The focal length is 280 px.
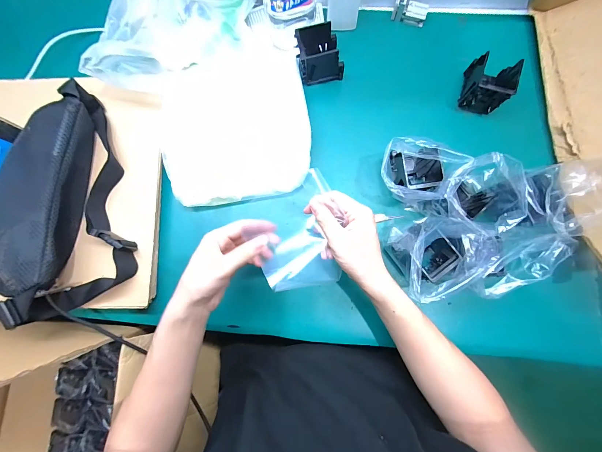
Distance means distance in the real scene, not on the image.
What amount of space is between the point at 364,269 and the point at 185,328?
22.5cm

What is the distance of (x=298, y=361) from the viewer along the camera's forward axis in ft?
1.42

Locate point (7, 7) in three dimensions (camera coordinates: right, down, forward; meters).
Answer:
(-0.693, -0.516, 0.668)

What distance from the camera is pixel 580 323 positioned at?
44.2cm

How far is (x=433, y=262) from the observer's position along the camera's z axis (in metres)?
0.44

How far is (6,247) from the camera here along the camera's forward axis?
1.200 ft

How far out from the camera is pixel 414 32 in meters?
0.52

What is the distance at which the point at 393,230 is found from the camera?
45.3 centimetres

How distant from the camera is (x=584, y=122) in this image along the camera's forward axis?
459mm

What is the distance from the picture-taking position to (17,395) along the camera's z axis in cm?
65.1

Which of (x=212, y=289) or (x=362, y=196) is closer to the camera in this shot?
(x=212, y=289)

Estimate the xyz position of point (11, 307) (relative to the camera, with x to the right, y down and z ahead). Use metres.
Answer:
(-0.351, 0.098, 0.342)

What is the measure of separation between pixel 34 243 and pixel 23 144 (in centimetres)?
15.3

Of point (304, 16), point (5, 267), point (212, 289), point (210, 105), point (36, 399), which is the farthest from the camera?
point (36, 399)

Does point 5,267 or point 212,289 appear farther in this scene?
point 5,267

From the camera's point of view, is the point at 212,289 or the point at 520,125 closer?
the point at 212,289

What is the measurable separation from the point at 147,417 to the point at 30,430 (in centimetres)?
64.2

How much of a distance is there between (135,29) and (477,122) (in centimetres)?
56.6

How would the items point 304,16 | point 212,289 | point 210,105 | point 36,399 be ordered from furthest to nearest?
point 36,399 → point 210,105 → point 304,16 → point 212,289

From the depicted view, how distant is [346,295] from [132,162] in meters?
0.41

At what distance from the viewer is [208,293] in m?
0.33

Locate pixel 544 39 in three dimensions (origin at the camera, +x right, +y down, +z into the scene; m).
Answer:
(0.412, -0.316, 0.479)

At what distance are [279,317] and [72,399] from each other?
1.618ft
